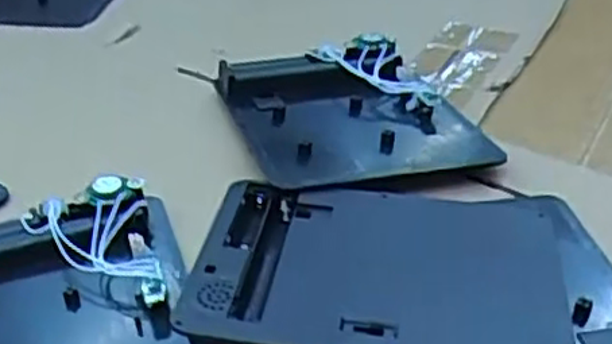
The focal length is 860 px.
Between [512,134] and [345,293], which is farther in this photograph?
[512,134]

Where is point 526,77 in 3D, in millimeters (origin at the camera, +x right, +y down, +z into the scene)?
(122, -52, 505)

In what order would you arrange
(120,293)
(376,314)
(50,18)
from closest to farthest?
(376,314)
(120,293)
(50,18)

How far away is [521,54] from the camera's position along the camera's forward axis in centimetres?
52.8

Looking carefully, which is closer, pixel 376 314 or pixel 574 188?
pixel 376 314

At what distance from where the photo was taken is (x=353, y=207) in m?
0.376

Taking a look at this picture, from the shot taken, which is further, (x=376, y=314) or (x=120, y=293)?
(x=120, y=293)

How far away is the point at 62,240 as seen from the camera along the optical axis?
0.359 metres

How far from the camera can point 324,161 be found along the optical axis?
39.8cm

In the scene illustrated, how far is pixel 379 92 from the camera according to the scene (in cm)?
46.4

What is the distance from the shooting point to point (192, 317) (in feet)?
0.975

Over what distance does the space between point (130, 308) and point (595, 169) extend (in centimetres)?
22.6

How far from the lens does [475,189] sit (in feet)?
1.313

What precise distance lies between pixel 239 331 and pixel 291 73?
0.216 metres

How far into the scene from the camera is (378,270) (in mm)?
332

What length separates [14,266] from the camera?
36.0cm

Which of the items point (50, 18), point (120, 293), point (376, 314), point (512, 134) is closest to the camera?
point (376, 314)

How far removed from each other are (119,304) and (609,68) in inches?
12.62

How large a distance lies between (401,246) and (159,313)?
0.099 m

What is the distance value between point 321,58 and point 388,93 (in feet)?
0.162

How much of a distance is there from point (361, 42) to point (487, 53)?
0.269 ft

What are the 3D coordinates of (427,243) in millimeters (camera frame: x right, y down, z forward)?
(48, 29, 351)

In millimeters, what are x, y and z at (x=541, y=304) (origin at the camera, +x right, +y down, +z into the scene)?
(86, 49, 329)
